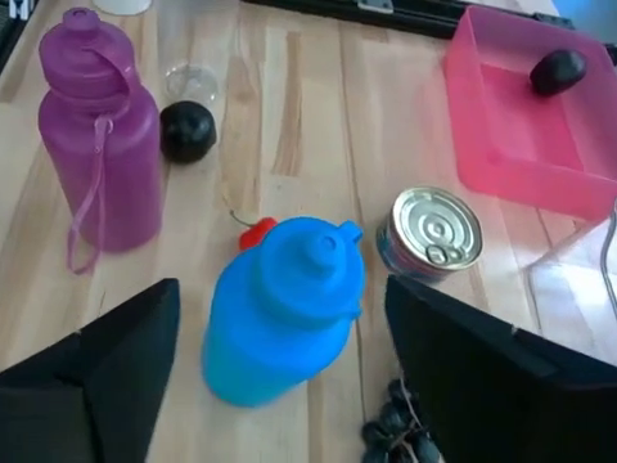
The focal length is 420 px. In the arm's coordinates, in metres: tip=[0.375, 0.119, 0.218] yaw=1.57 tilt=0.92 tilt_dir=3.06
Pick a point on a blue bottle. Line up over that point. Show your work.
Blue bottle: pixel (289, 284)
Going straight down, the gripper lands at: (232, 419)
Gap right in the image: about 0.010 m
Gap up in the image: about 0.028 m
Image right, in the arm's axes = (cos(yaw), sin(yaw)) = (cos(1.57), sin(1.57)) = (0.001, 1.000)
Image up, in the arm's axes = (-sin(yaw), cos(yaw)) = (-1.000, 0.001)
Move = gap right * image right + gap up * image up = 0.010 * (0.001, 1.000) + 0.028 * (-1.000, 0.001) = (-0.028, 0.010) m
Goal = tip + move = (0.375, 0.119) + (-0.028, 0.010) = (0.347, 0.129) m
Length of the move = sqrt((-0.028)^2 + 0.010^2) = 0.030 m
Lined up before the move (within 0.02 m)? 0.030 >= 0.02, so no
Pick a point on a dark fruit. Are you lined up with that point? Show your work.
Dark fruit: pixel (187, 121)
Going straight down, the gripper lands at: (232, 419)
Gap right in the image: about -0.051 m
Gap up in the image: about 0.239 m
Image right, in the arm's axes = (cos(yaw), sin(yaw)) = (cos(1.57), sin(1.57)) = (0.001, 1.000)
Image up, in the arm's axes = (-sin(yaw), cos(yaw)) = (-1.000, 0.001)
Move = gap right * image right + gap up * image up = -0.051 * (0.001, 1.000) + 0.239 * (-1.000, 0.001) = (-0.239, -0.051) m
Goal = tip + move = (0.375, 0.119) + (-0.239, -0.051) = (0.136, 0.068) m
Length of the move = sqrt((-0.239)^2 + (-0.051)^2) = 0.244 m
Lined up (within 0.02 m)? 0.244 >= 0.02, so no
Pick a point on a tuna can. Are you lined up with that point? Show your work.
Tuna can: pixel (429, 236)
Going straight down, the gripper lands at: (232, 419)
Gap right in the image: about 0.168 m
Gap up in the image: about 0.146 m
Image right, in the arm's axes = (cos(yaw), sin(yaw)) = (cos(1.57), sin(1.57)) = (0.001, 1.000)
Image up, in the arm's axes = (-sin(yaw), cos(yaw)) = (-1.000, 0.001)
Move = gap right * image right + gap up * image up = 0.168 * (0.001, 1.000) + 0.146 * (-1.000, 0.001) = (-0.146, 0.168) m
Goal = tip + move = (0.375, 0.119) + (-0.146, 0.168) = (0.229, 0.287) m
Length of the move = sqrt((-0.146)^2 + 0.168^2) = 0.223 m
Lined up (within 0.02 m)? 0.223 >= 0.02, so no
